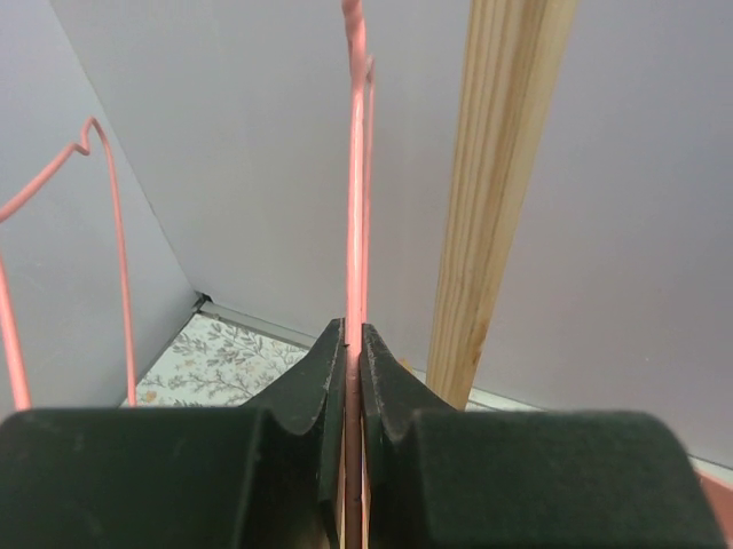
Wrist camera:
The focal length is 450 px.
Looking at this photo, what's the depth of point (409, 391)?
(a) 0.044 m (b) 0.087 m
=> (b)
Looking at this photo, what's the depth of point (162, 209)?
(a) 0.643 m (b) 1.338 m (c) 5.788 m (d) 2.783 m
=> (a)
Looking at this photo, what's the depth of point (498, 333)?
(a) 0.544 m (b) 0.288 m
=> (a)
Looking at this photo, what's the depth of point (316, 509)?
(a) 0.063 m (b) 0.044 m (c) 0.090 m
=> (a)
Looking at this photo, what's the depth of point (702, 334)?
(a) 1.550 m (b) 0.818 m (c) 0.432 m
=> (c)
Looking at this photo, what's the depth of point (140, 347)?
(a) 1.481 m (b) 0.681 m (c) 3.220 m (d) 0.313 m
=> (b)
